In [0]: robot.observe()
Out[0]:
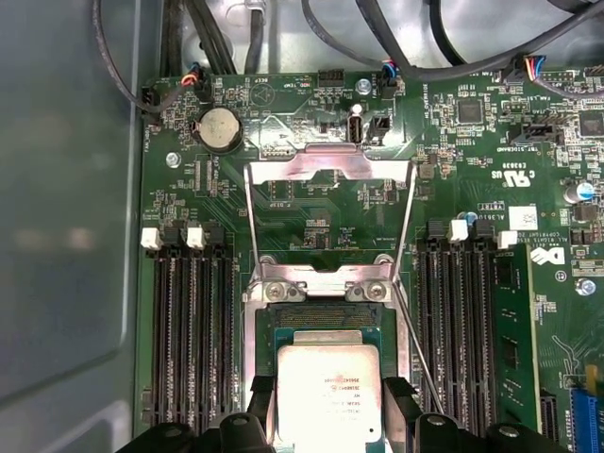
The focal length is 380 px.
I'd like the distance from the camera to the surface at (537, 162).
Around 17.8 centimetres
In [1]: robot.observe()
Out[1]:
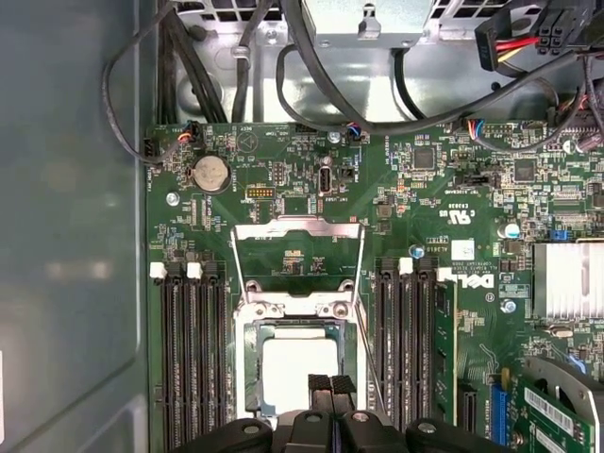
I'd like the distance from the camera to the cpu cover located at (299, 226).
Around 21.6 centimetres
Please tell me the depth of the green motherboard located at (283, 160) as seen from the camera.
Around 21.7 centimetres
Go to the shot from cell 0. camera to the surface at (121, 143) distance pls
Around 17.2 centimetres
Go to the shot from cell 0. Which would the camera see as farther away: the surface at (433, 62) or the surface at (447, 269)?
The surface at (433, 62)
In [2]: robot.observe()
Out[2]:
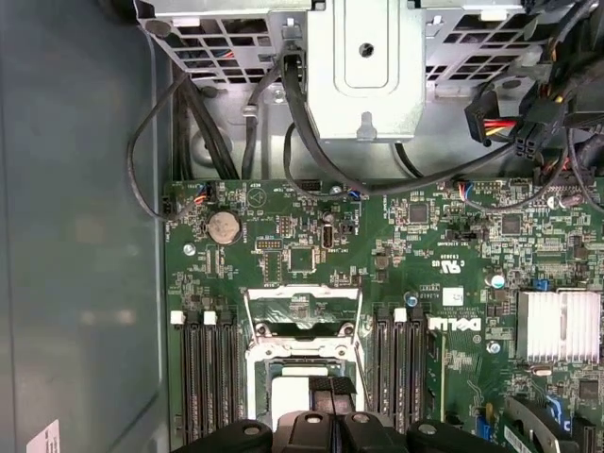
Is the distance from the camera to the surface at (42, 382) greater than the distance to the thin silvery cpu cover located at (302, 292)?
No
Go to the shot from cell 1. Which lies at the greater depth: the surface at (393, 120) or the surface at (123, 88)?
The surface at (393, 120)
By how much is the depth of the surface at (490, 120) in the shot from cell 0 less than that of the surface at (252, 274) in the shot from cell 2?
5.9 centimetres
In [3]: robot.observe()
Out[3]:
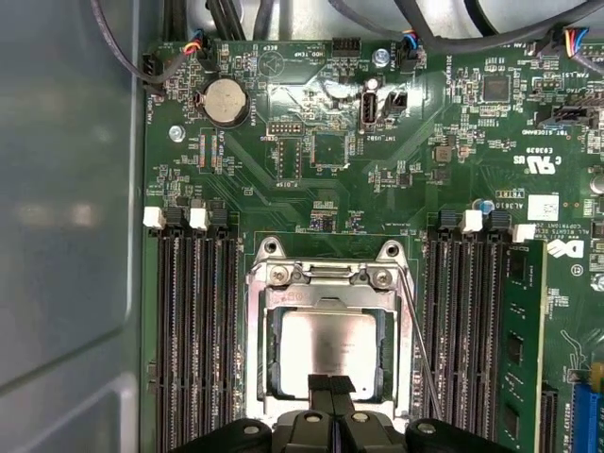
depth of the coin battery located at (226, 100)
Around 16.9 centimetres
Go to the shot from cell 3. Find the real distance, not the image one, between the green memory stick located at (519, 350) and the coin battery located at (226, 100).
Around 16.2 centimetres
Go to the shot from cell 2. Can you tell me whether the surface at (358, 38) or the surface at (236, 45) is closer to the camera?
The surface at (358, 38)
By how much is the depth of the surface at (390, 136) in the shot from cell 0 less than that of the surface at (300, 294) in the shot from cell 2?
5.7 centimetres
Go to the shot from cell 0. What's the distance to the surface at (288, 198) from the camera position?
Around 18.1 centimetres
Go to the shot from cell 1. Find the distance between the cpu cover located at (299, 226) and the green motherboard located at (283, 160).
Around 3.9 centimetres
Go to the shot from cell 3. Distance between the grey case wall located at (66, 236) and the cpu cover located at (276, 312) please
Around 9.0 centimetres
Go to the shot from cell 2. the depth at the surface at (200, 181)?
Around 23.9 centimetres
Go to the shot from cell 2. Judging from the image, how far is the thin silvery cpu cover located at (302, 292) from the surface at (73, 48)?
Around 17.0 centimetres
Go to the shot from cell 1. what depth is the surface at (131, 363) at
Around 20.5 centimetres
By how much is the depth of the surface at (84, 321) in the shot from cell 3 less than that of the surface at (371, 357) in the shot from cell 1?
7.4 centimetres
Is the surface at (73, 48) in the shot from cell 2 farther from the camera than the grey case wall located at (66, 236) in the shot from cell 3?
Yes
